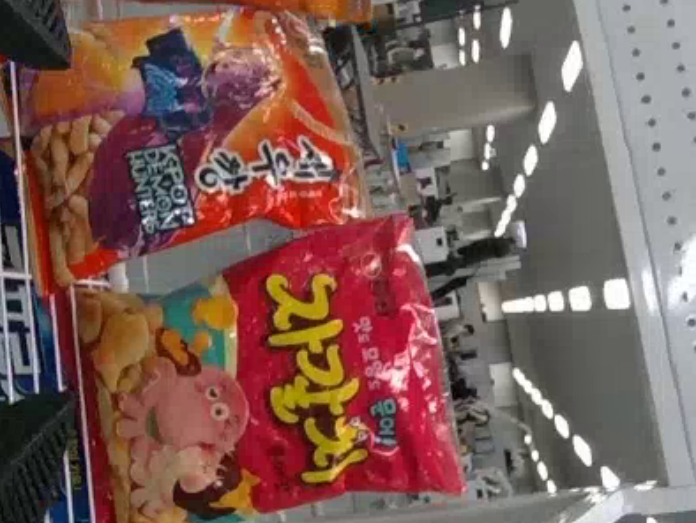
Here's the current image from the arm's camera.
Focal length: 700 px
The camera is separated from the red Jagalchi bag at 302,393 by 16.3 inches.
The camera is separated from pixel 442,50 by 274.2 inches.
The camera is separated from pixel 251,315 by 16.7 inches.
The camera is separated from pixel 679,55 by 17.7 inches.
